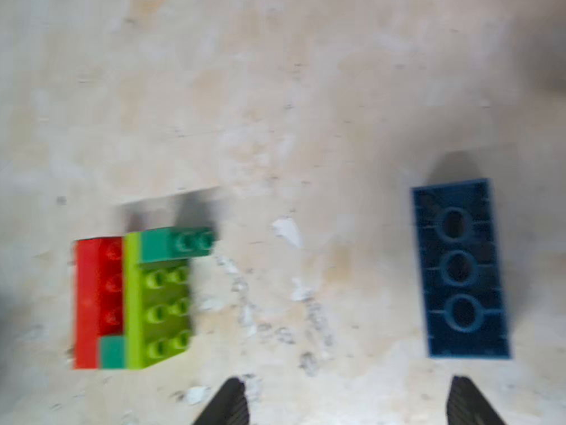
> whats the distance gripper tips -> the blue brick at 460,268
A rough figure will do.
About 8 centimetres
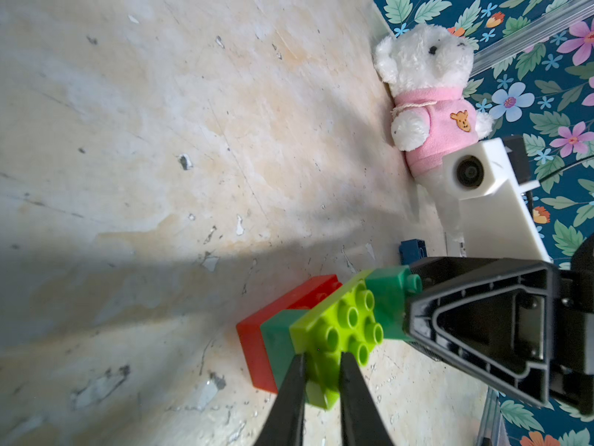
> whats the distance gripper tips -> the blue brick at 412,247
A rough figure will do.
About 20 centimetres
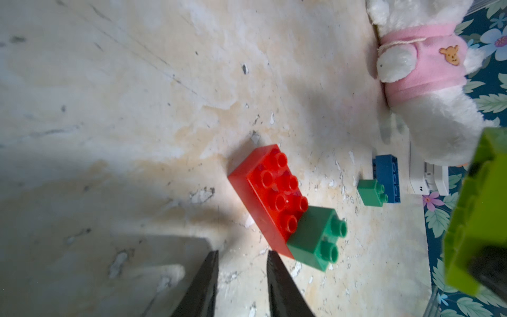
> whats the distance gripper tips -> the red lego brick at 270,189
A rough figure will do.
About 4 centimetres
